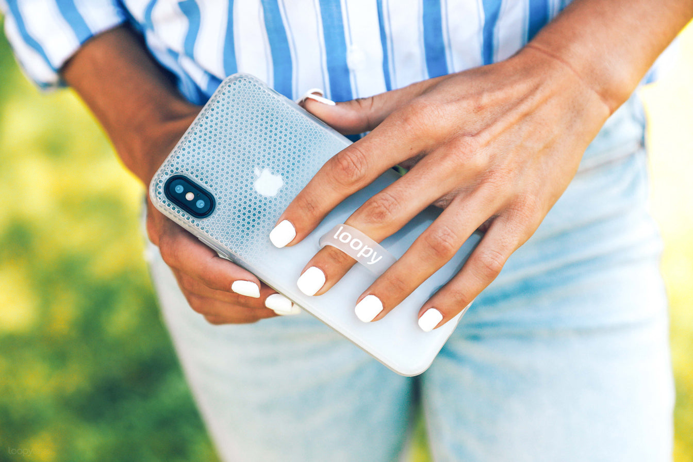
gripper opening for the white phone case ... 7.2 centimetres
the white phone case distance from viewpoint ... 30.5 centimetres
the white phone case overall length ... 15.0 centimetres
